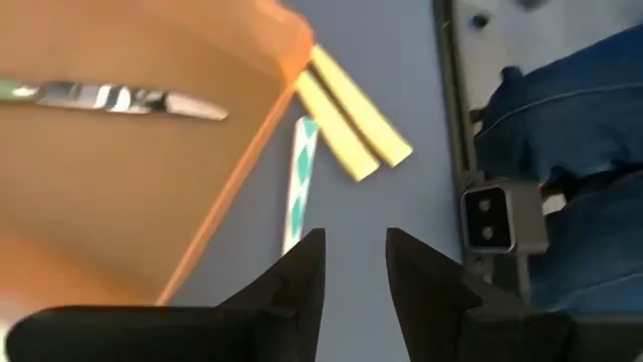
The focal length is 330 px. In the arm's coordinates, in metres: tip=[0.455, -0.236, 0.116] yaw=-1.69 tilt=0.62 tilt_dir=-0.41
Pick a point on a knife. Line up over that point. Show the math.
Knife: at (115, 99)
Going straight down, the gripper lands at: (307, 252)
Error right in the image: about -0.128 m
Error up in the image: about 0.096 m
Image right, in the arm's axes = (cos(yaw), sin(yaw)) = (cos(-1.69), sin(-1.69)) = (-0.119, -0.993)
Image up, in the arm's axes = (-sin(yaw), cos(yaw)) = (0.993, -0.119)
Move = error right * image right + error up * image up = -0.128 * (-0.119, -0.993) + 0.096 * (0.993, -0.119) = (0.111, 0.116) m
Target = tip + move = (0.455, -0.236) + (0.111, 0.116) = (0.566, -0.120) m
Length of the move = sqrt(0.111^2 + 0.116^2) = 0.161 m
Lined up already (within 0.02 m)? 0.161 >= 0.02, so no
